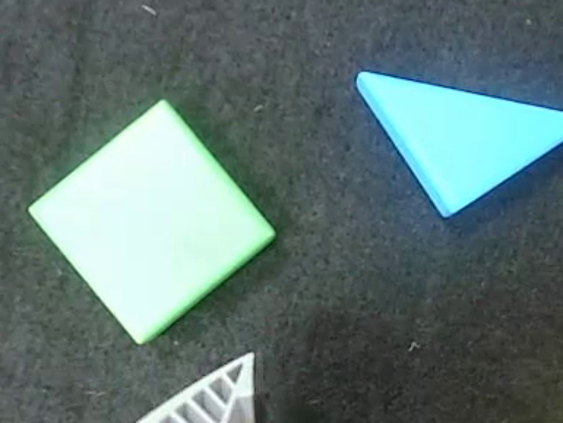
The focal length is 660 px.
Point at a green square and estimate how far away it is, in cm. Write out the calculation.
Pixel: (152, 218)
Endpoints: (95, 153), (210, 292)
Apparent size = √((210 − 95)² + (292 − 153)²) = 180 px
Real size ≈ 3.6 cm
Distance from the camera = focal length × real size ÷ apparent size = 660 × 3.6 ÷ 180 = 13.2 cm
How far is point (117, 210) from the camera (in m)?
0.131
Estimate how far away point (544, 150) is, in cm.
13.4
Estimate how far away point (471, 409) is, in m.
0.141
